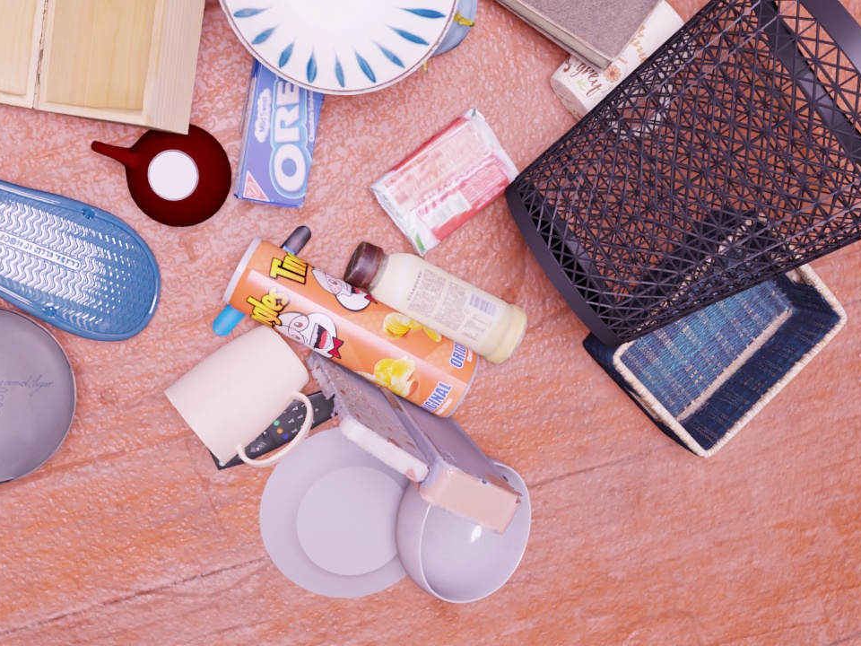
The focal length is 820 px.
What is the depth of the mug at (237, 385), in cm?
69.7
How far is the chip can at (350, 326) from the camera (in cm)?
68.9
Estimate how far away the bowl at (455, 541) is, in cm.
75.4
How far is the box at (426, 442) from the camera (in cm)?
65.7
